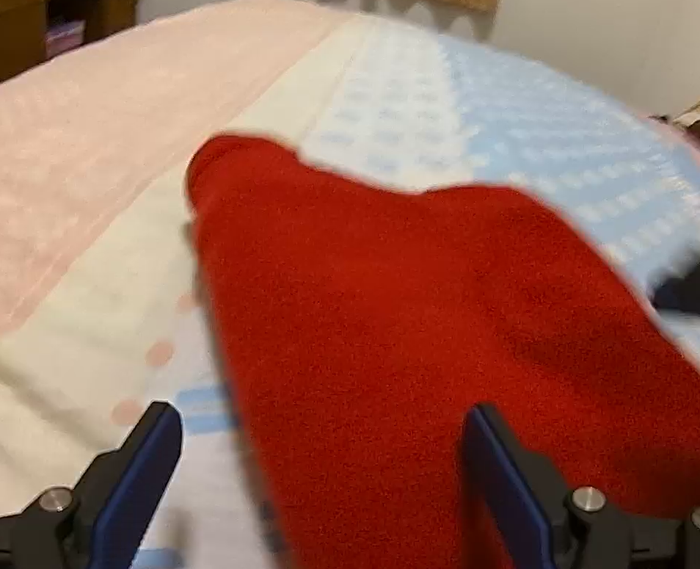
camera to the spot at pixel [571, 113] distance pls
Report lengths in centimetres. Estimated at 73.1 cm.
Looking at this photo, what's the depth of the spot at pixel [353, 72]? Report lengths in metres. It's roughly 0.574 m from the lens.
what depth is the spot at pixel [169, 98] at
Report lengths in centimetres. It's 38.2 cm away.
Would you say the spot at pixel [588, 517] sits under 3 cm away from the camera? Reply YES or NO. NO
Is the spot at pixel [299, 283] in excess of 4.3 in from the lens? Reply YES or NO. YES
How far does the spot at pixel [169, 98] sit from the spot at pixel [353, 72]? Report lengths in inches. They're about 11.3 in apart.
